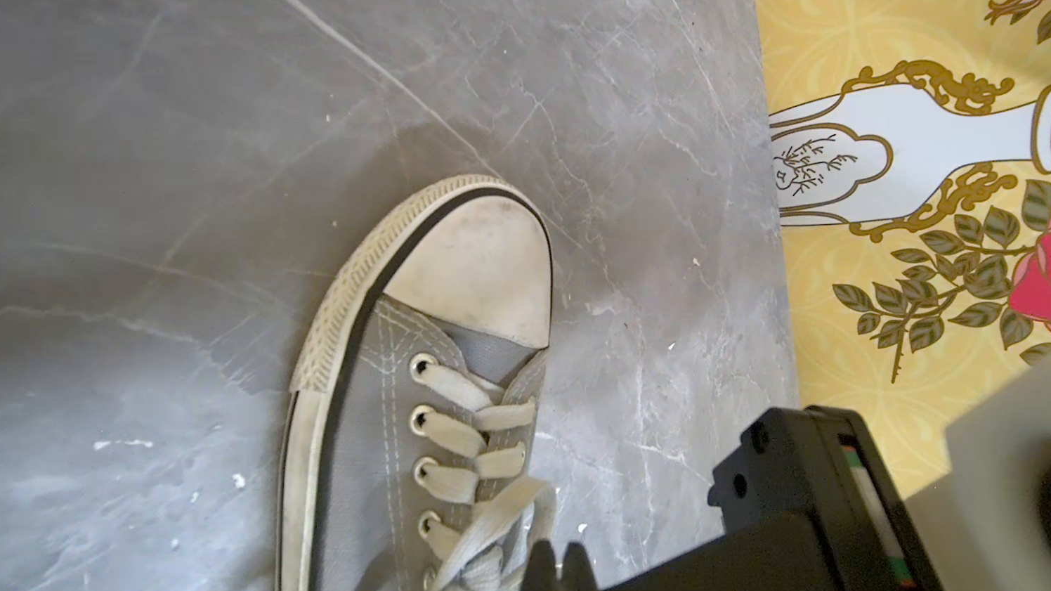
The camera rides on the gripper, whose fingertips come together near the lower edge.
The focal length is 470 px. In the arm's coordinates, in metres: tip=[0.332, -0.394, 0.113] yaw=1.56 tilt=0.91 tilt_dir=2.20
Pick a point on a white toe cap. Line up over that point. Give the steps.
White toe cap: pixel (478, 271)
Where the gripper would land: (377, 478)
Error right in the picture ≈ 0.028 m
Error up in the picture ≈ 0.061 m
Picture right, in the arm's axes = (cos(yaw), sin(yaw)) = (cos(1.56), sin(1.56)) = (0.011, 1.000)
Picture up, in the arm's axes = (-sin(yaw), cos(yaw)) = (-1.000, 0.011)
Move = error right * picture right + error up * picture up = 0.028 * (0.011, 1.000) + 0.061 * (-1.000, 0.011) = (-0.061, 0.029) m
Goal = tip + move = (0.332, -0.394) + (-0.061, 0.029) = (0.271, -0.365) m
Length of the move = sqrt((-0.061)^2 + 0.029^2) = 0.068 m
Already lined up (within 0.02 m)? 0.068 >= 0.02, so no
